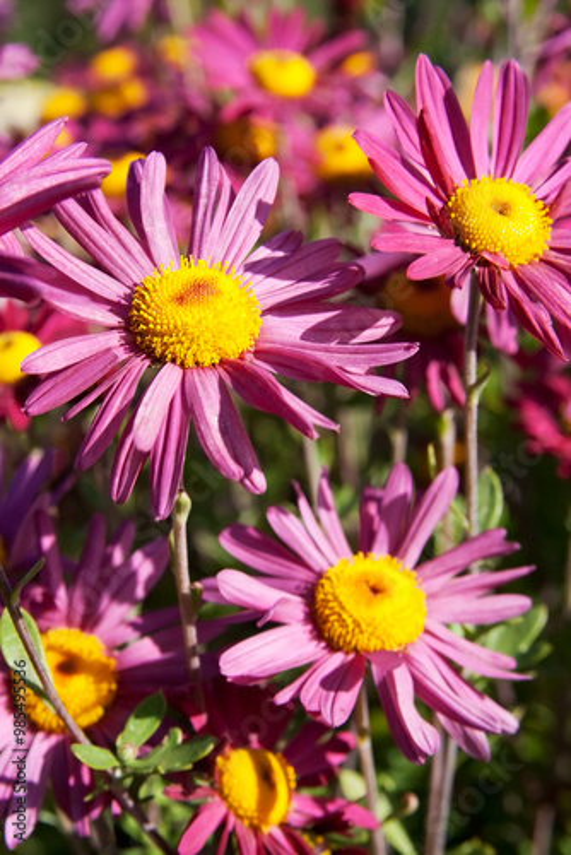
The real width of the yellow disc floret near x=195, y=315 is roughly 2 cm.
The width of the pink flower near x=200, y=327 is 6 cm.
